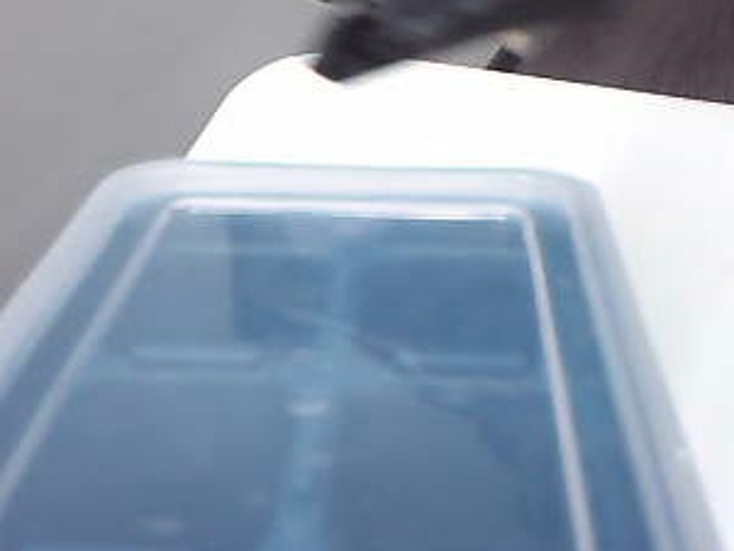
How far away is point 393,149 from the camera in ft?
1.660

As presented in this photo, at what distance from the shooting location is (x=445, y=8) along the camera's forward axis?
216 millimetres

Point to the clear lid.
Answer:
(323, 430)

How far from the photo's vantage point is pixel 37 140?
888 mm

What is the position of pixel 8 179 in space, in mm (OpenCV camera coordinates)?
(-279, -75, 867)

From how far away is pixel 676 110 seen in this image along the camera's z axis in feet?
1.630

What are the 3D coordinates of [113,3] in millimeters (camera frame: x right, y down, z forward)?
(-214, -230, 929)

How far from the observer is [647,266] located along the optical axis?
0.425m

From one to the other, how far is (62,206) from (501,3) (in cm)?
76.5

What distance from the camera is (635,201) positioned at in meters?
0.456

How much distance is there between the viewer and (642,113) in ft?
1.637

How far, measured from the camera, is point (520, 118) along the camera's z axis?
0.511m

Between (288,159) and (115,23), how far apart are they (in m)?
0.497

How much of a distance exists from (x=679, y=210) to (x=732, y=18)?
1624 mm
